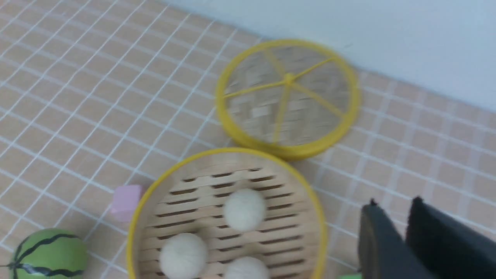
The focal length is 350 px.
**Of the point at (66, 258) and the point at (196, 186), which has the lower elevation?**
the point at (196, 186)

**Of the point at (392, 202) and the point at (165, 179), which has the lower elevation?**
the point at (392, 202)

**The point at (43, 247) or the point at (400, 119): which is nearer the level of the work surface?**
the point at (400, 119)

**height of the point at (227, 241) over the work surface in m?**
0.033 meters

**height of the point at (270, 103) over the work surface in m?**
0.029 meters

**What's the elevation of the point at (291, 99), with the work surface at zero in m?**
0.030 meters

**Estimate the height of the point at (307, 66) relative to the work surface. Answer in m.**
0.029 meters

